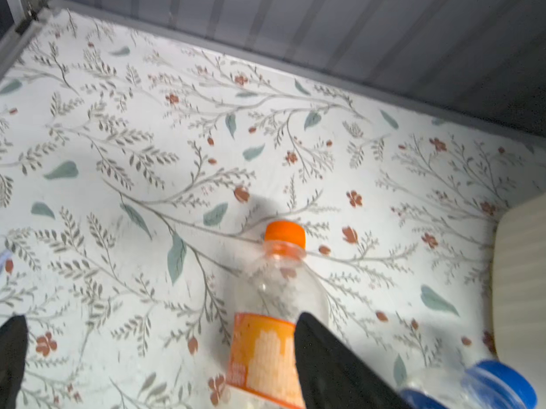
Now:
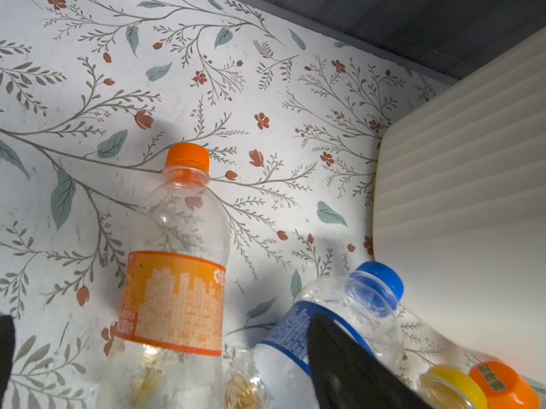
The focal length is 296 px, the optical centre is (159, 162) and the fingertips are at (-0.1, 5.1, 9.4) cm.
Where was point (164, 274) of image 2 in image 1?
[271, 336]
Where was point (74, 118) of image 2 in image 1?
[185, 191]
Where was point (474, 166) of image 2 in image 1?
out of view
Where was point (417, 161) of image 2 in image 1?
out of view
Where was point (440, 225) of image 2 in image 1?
out of view
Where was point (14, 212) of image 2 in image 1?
[141, 266]
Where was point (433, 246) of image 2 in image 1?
out of view
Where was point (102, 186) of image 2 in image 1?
[208, 250]
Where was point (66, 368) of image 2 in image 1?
[179, 408]
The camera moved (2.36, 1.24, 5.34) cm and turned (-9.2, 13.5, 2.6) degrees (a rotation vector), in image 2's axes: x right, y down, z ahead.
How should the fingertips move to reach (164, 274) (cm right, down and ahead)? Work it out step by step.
Same point in image 1: (271, 336)
Lens distortion: small
Without the rotation = (271, 336) rotated by (9.2, -13.5, -2.6) degrees = (197, 266)
Parallax in x = 197 − 164 = 33 px
Pixels from centre = 197 − 159 = 38 px
Depth = (focal length × move right − pixels from centre × move ahead) / parallax = (296 × 2.36 − 38 × 5.34) / 33 = (698.56 − 202.92) / 33 = 495.64 / 33 = 15.0 cm
Right of the camera ≈ 0.3 cm
Down from the camera ≈ 5.3 cm
From the fingertips = (right, down, depth) − fingertips = (0.3, 5.3, 15.0) − (-0.1, 5.1, 9.4) = (0.4, 0.2, 5.6) cm
Is that point where the fingertips would close? no
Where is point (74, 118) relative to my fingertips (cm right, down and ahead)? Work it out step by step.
Same point in image 1: (185, 191)
Lens distortion: small
Without the rotation = (185, 191) rotated by (9.2, -13.5, -2.6) degrees = (115, 144)
Parallax in x = 115 − 74 = 41 px
Pixels from centre = 115 − 159 = -44 px
Depth = (focal length × move right − pixels from centre × move ahead) / parallax = (296 × 2.36 − (-44) × 5.34) / 41 = (698.56 − (-234.96)) / 41 = 933.52 / 41 = 22.8 cm
Right of the camera ≈ -6.6 cm
Down from the camera ≈ -3.2 cm
From the fingertips = (right, down, depth) − fingertips = (-6.6, -3.2, 22.8) − (-0.1, 5.1, 9.4) = (-6.5, -8.3, 13.4) cm
Is that point where the fingertips would close? no
